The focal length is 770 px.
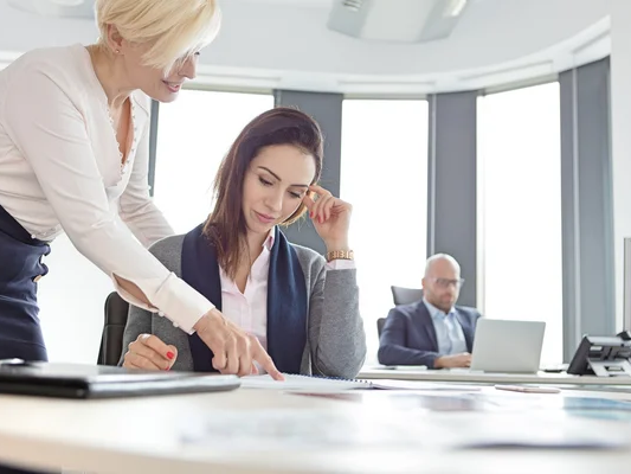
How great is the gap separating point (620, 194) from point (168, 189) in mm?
3284

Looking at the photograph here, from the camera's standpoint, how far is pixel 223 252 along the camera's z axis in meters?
1.87

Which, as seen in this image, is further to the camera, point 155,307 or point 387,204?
point 387,204

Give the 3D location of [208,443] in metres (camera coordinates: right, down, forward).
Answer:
(-0.05, 0.10, 0.38)

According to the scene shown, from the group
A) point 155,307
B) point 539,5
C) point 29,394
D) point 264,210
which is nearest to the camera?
point 29,394

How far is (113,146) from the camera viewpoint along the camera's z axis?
1431mm

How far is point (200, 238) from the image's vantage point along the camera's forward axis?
1.88 meters

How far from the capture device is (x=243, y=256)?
1.90m

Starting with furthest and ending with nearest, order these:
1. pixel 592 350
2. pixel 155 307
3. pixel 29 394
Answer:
pixel 592 350 > pixel 155 307 > pixel 29 394

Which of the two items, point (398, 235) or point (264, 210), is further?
point (398, 235)

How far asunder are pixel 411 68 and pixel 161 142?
2.05 m

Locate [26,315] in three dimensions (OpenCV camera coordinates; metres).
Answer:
(-0.51, 0.14, 1.37)

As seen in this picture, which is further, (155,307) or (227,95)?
(227,95)

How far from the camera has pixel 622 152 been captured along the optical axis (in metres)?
4.75

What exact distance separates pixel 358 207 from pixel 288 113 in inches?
163

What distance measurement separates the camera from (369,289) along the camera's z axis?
19.6 feet

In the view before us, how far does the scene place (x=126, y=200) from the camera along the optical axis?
185cm

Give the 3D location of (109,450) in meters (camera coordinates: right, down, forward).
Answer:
(-0.10, 0.10, 0.36)

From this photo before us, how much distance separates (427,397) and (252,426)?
40 cm

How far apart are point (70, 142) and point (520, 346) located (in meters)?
2.39

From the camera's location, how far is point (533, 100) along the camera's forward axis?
597 centimetres

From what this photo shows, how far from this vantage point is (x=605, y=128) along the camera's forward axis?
5.33 metres

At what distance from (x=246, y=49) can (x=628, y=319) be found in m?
3.87
